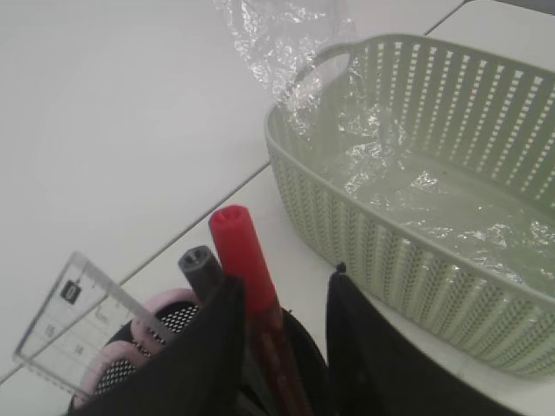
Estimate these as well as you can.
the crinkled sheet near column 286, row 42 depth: 246 millimetres
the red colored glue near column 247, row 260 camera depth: 112 millimetres
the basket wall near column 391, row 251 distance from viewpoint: 202 millimetres
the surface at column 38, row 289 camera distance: 285 millimetres
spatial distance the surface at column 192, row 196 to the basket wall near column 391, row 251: 177 millimetres
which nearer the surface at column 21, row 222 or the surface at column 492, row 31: The surface at column 21, row 222
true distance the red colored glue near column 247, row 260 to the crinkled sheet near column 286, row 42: 173 millimetres
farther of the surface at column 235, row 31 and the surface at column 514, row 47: The surface at column 514, row 47
